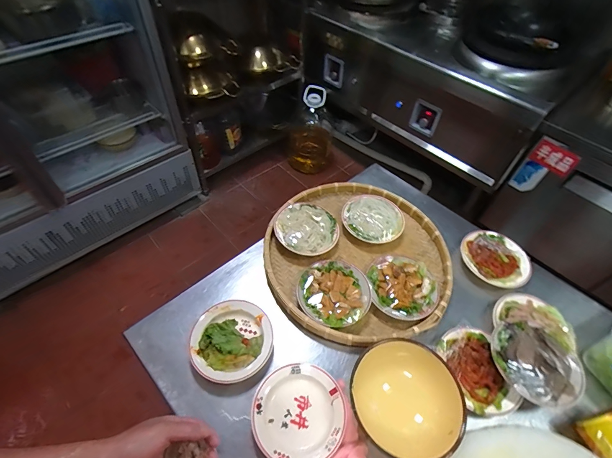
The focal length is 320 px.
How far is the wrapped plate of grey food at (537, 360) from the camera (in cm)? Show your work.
Edges: (492, 333), (580, 398)
Actual size ≈ 20.2 cm
Size in pixels = √((580 - 492)² + (398 - 333)²) = 109 px
Distance = focal length × actual size / size in pixels = 320 × 20.2 / 109 = 59.3 cm
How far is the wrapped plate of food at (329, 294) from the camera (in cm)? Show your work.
Edges: (297, 294), (371, 294)
Actual size ≈ 15.9 cm
Size in pixels = 371 - 297 = 74 px
Distance = focal length × actual size / size in pixels = 320 × 15.9 / 74 = 68.8 cm
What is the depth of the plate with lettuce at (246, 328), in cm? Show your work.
Edges: (231, 299), (231, 383)
Actual size ≈ 16.0 cm
Size in pixels = 383 - 299 = 84 px
Distance = focal length × actual size / size in pixels = 320 × 16.0 / 84 = 61.0 cm
